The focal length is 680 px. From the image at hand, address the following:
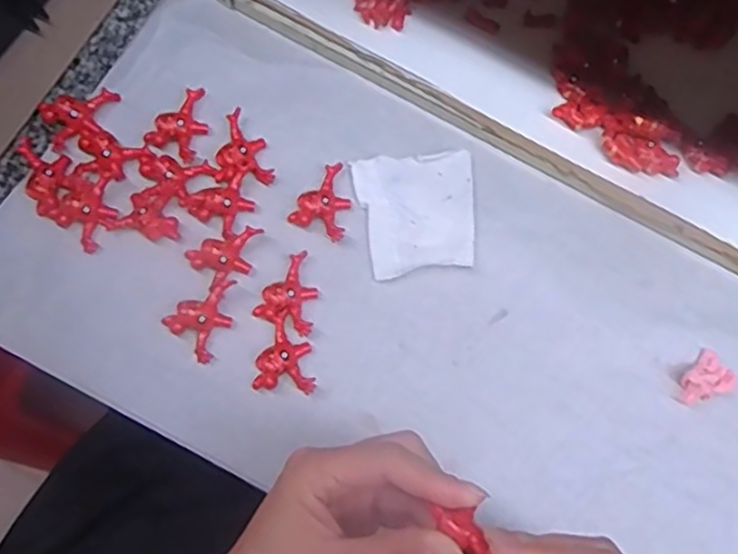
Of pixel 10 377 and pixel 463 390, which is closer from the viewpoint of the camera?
pixel 463 390

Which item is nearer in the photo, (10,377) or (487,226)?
(487,226)

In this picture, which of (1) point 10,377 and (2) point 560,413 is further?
(1) point 10,377

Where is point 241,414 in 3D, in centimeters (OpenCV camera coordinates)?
(-7.2, 7.8, 39.1)

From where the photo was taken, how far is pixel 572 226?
426 millimetres

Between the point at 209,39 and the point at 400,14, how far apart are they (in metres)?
0.126

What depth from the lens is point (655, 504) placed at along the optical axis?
38.4cm

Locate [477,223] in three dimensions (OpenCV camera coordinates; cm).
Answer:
(6.7, -3.3, 42.4)

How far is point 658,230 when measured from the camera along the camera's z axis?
0.420 metres

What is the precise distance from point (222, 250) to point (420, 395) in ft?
0.476

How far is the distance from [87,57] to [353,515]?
13.03 inches

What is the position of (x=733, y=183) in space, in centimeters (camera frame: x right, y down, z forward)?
(22.9, -5.9, 42.3)

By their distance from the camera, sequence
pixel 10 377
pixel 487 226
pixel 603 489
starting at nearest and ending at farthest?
1. pixel 603 489
2. pixel 487 226
3. pixel 10 377

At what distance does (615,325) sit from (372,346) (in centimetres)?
14.9

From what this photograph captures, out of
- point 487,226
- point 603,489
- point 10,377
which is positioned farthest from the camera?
point 10,377

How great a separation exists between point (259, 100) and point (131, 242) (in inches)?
4.78

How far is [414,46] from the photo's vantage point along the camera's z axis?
43.9 cm

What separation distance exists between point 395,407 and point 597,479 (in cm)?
12.2

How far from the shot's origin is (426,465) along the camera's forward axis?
266 mm

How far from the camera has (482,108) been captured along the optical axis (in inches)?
17.05

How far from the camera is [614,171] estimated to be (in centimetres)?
42.1

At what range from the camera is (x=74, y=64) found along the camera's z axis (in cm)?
44.0

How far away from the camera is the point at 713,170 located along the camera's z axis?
42.0cm
